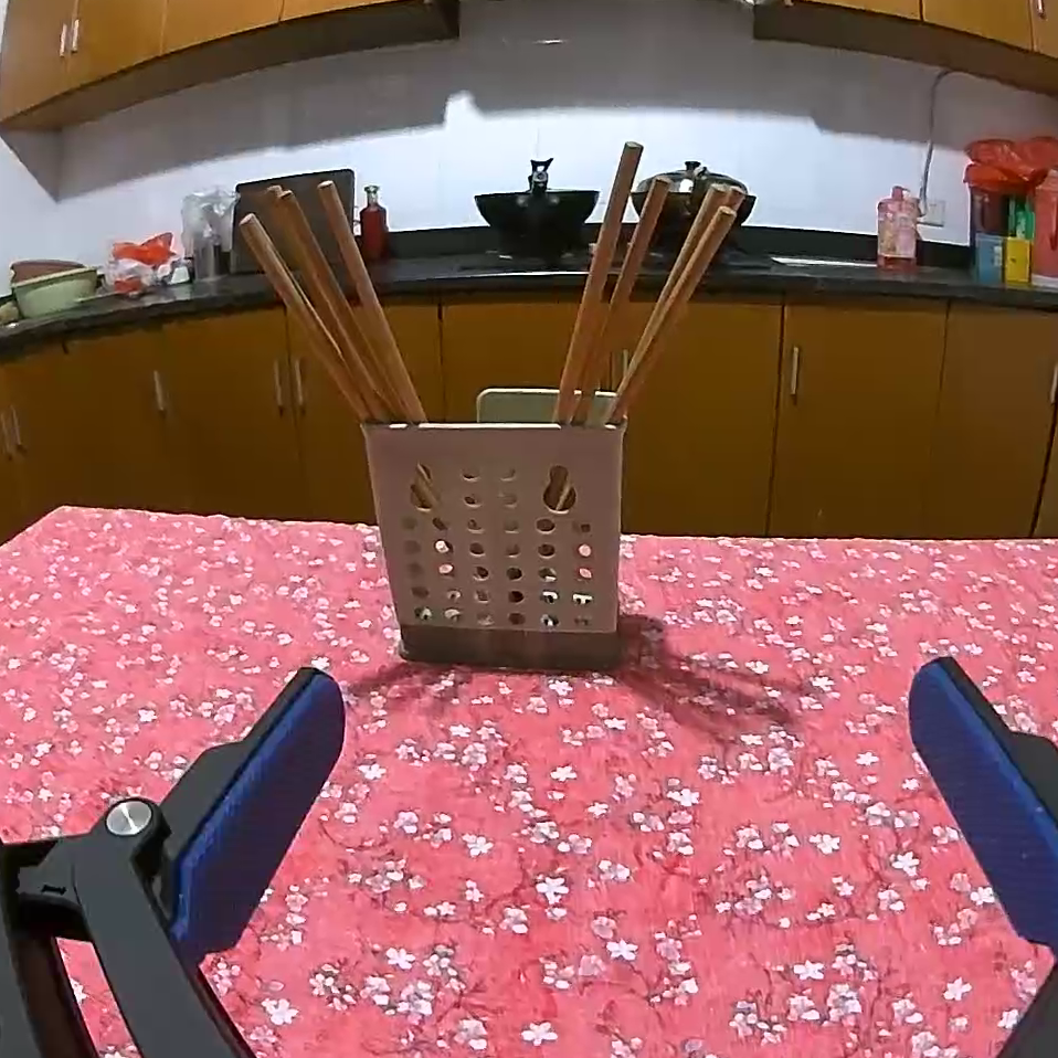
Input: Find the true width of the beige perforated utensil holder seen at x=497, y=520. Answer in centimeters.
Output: Around 12.6 cm.
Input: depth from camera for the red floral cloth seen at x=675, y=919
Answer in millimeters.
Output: Around 219 mm.
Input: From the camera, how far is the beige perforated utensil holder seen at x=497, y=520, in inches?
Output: Around 13.5 in.
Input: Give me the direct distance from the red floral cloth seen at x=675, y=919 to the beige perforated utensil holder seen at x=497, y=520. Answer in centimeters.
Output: Around 20.9 cm.
